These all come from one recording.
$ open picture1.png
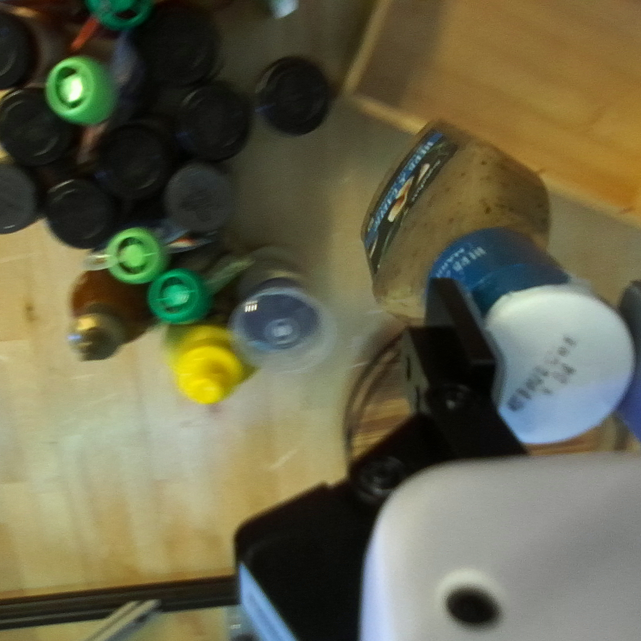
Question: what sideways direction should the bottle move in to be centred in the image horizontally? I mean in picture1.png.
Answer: right

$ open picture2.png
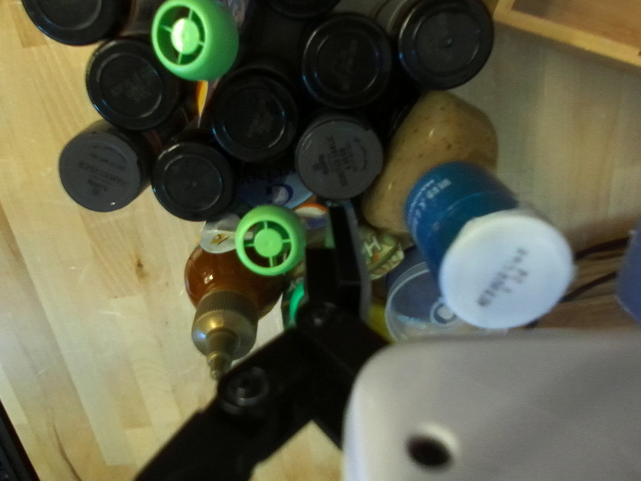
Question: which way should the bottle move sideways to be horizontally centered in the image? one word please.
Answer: left

